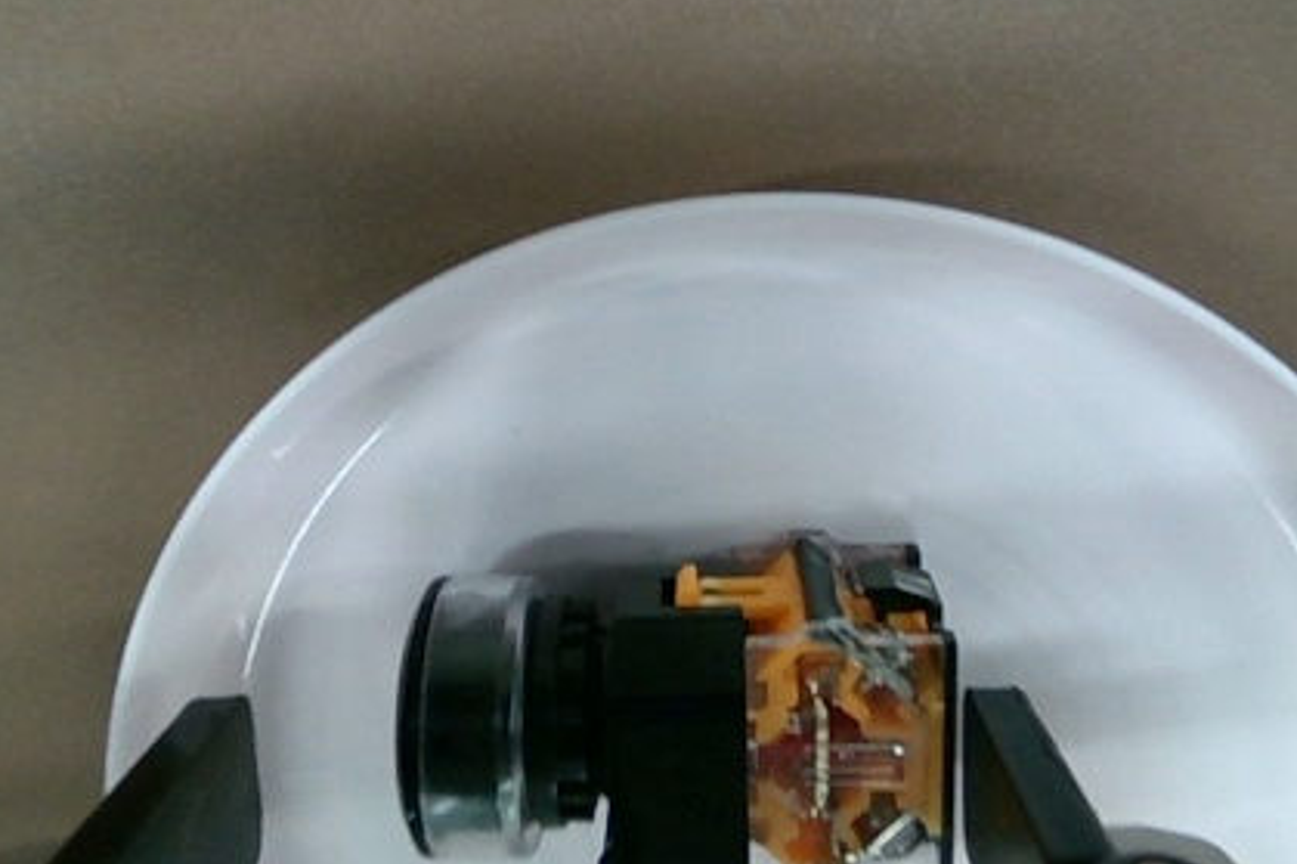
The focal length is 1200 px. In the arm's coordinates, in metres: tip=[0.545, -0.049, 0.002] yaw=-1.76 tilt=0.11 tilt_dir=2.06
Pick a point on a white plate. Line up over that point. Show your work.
White plate: pixel (930, 366)
Where the gripper would land: (609, 713)
Gap right in the picture ≈ 0.043 m
Gap up in the picture ≈ 0.048 m
Picture right, in the arm's axes = (cos(yaw), sin(yaw)) = (cos(-1.76), sin(-1.76)) = (-0.188, -0.982)
Picture up, in the arm's axes = (-sin(yaw), cos(yaw)) = (0.982, -0.188)
Move = gap right * picture right + gap up * picture up = 0.043 * (-0.188, -0.982) + 0.048 * (0.982, -0.188) = (0.039, -0.051) m
Target = tip + move = (0.545, -0.049) + (0.039, -0.051) = (0.584, -0.100) m
Distance to move = sqrt(0.039^2 + (-0.051)^2) = 0.064 m
Lined up before moving (within 0.02 m)? 0.064 >= 0.02, so no
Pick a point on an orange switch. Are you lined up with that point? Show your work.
Orange switch: pixel (682, 754)
Where the gripper would land: (609, 713)
Gap right in the picture ≈ 0.012 m
Gap up in the picture ≈ 0.006 m (measured in the arm's xy plane; from this camera angle, the point appears below the landing spot)
Picture right, in the arm's axes = (cos(yaw), sin(yaw)) = (cos(-1.76), sin(-1.76)) = (-0.188, -0.982)
Picture up, in the arm's axes = (-sin(yaw), cos(yaw)) = (0.982, -0.188)
Move = gap right * picture right + gap up * picture up = 0.012 * (-0.188, -0.982) + 0.006 * (0.982, -0.188) = (0.004, -0.013) m
Target = tip + move = (0.545, -0.049) + (0.004, -0.013) = (0.549, -0.062) m
Distance to move = sqrt(0.004^2 + (-0.013)^2) = 0.014 m
Lined up (within 0.02 m)? 0.014 < 0.02, so yes
